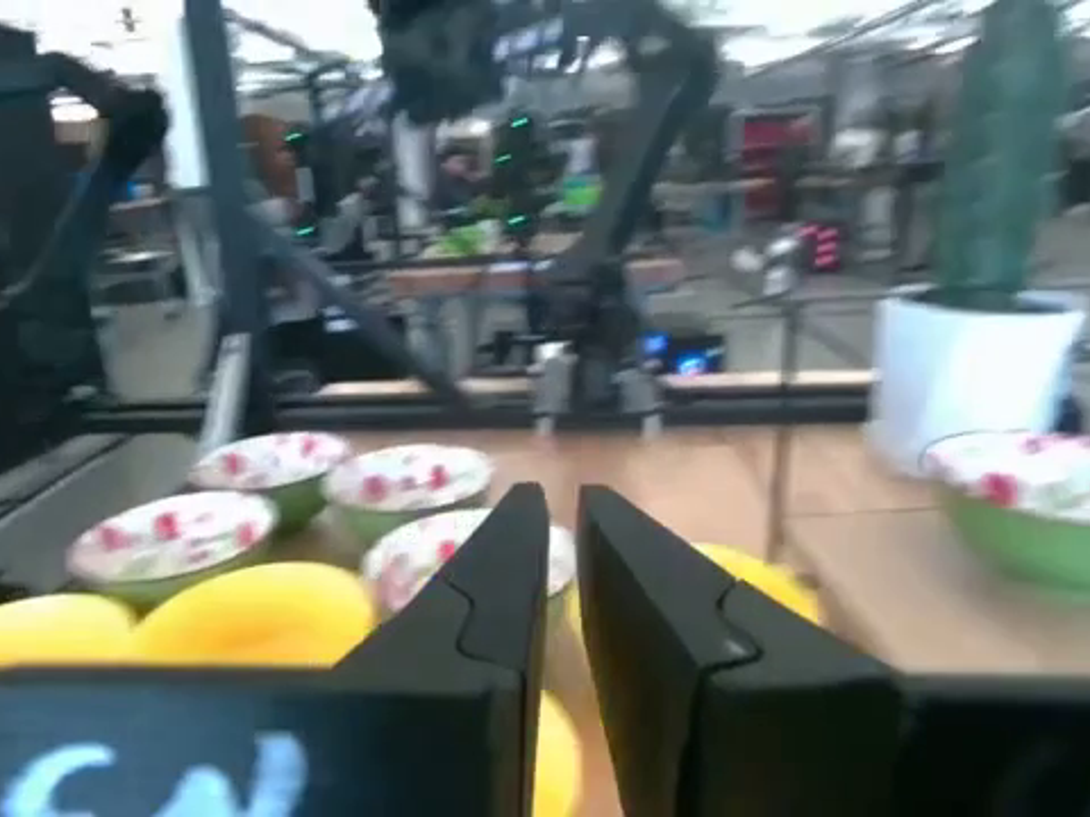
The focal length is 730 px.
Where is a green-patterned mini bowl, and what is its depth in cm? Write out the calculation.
Position in the image: (403, 484)
Edges: (335, 512), (486, 456)
Size in the image = √((486 - 335)² + (512 - 456)²) = 161 px
Real size ≈ 12.4 cm
Distance from the camera = focal length · real size / size in the image = 730 · 12.4 / 161 = 56.2 cm
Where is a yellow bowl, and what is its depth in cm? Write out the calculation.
Position in the image: (280, 613)
Edges: (151, 615), (373, 615)
Size in the image = 373 - 151 = 222 px
Real size ≈ 11.9 cm
Distance from the camera = focal length · real size / size in the image = 730 · 11.9 / 222 = 39.1 cm
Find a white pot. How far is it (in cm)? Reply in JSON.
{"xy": [968, 364], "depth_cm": 54.3}
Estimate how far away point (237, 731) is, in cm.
3.3
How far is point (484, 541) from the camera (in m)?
0.083
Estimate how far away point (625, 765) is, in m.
0.083
